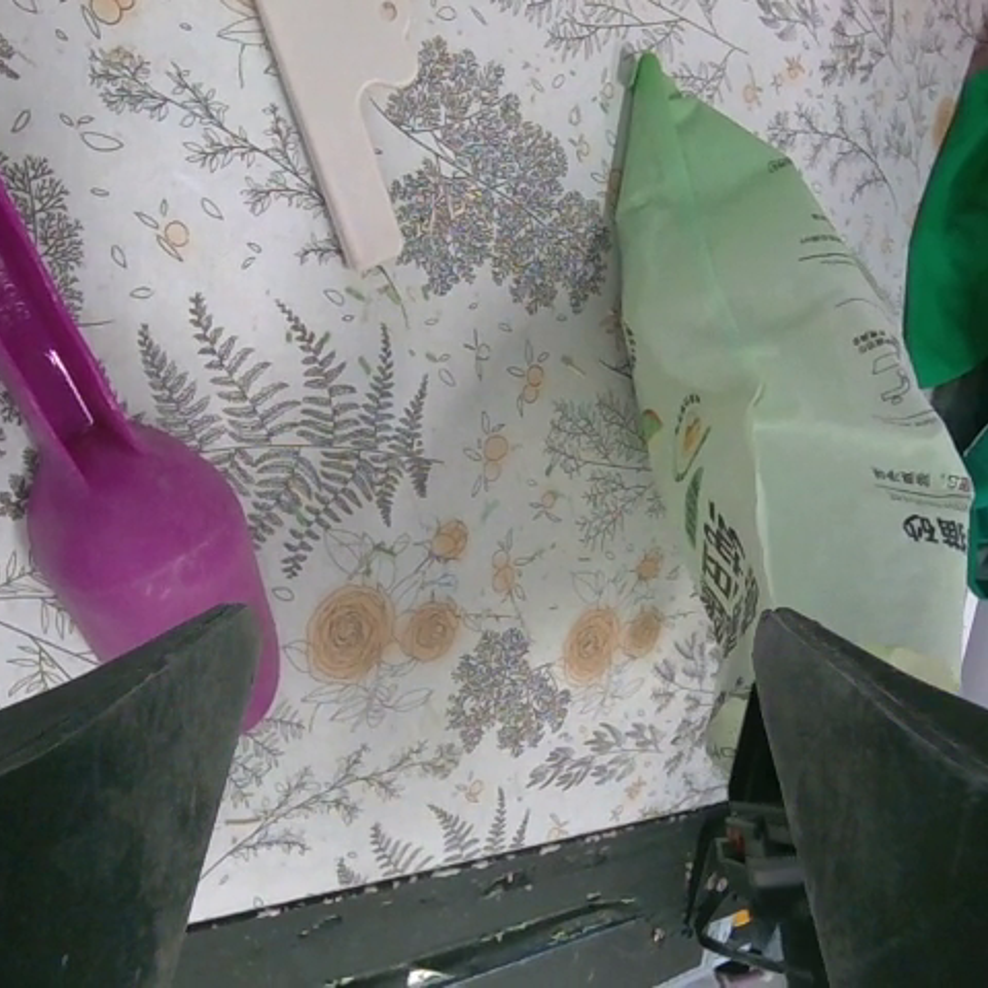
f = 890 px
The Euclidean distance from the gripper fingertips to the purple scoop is 139 millimeters.
